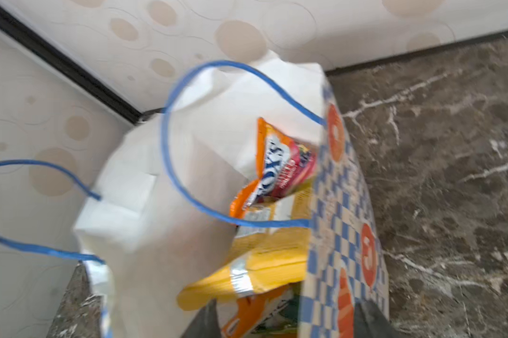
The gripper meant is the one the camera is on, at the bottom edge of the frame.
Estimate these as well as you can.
How much approach distance remains between the fingertips and the blue handle seen at (170,173), in centimeters? Just the number. Answer: 24.3
How much do the fingers need to go left or right to get in line with the blue handle seen at (170,173), in centimeters? Answer: left: 13.4
